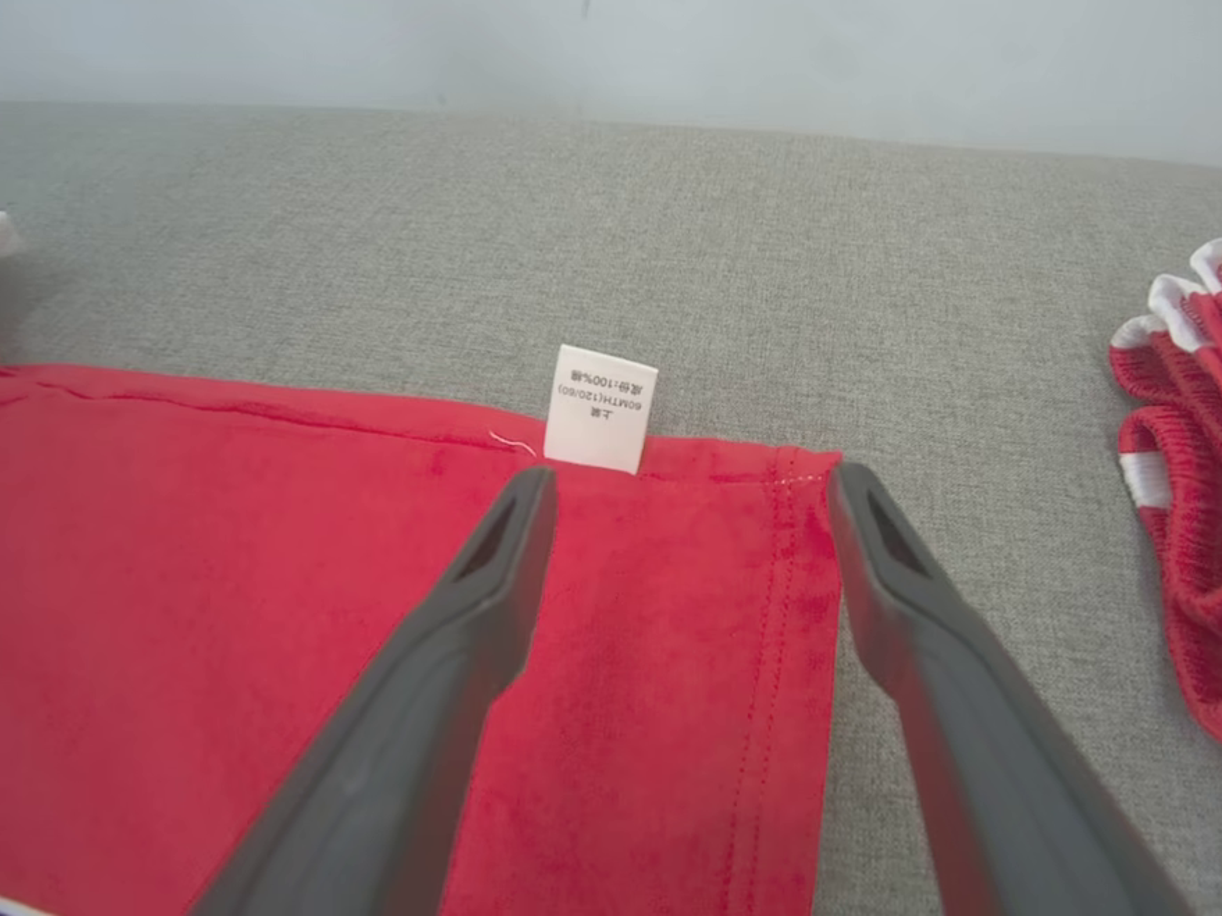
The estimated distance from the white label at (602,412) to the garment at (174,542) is 12 centimetres.
